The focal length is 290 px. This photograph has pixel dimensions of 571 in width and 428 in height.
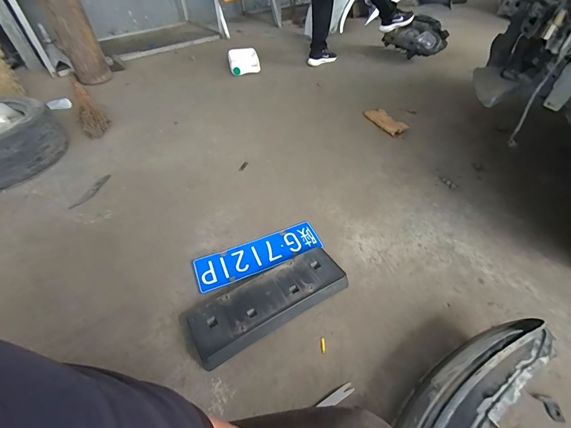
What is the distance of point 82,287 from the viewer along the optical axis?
0.919 meters

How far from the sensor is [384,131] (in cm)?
153.1

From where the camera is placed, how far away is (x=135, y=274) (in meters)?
0.975

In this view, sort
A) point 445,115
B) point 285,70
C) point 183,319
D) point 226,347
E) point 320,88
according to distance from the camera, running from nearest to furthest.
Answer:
point 226,347 < point 183,319 < point 445,115 < point 320,88 < point 285,70

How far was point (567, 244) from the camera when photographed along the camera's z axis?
1012 mm

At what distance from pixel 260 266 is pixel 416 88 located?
1560 millimetres

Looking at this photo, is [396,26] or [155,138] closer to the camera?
[155,138]

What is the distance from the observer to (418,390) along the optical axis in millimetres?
660

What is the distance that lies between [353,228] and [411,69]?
60.53 inches

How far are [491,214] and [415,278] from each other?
461mm

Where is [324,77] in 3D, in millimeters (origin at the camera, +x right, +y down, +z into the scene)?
(266, -933, 2022)

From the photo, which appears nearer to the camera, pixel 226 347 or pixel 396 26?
pixel 226 347

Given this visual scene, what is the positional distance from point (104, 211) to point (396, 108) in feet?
5.179

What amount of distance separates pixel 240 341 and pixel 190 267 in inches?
13.38

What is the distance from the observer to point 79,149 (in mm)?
1488

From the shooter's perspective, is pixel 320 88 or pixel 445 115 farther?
pixel 320 88

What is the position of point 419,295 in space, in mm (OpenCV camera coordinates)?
(408, 248, 892)

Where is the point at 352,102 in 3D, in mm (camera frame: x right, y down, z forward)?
(400, -662, 1748)

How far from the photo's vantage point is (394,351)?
778 millimetres

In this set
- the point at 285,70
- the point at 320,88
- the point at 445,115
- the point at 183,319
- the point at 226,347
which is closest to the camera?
the point at 226,347

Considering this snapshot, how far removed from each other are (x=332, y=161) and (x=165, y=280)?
860mm

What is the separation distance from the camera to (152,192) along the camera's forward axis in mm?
1279

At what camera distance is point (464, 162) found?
1358 mm
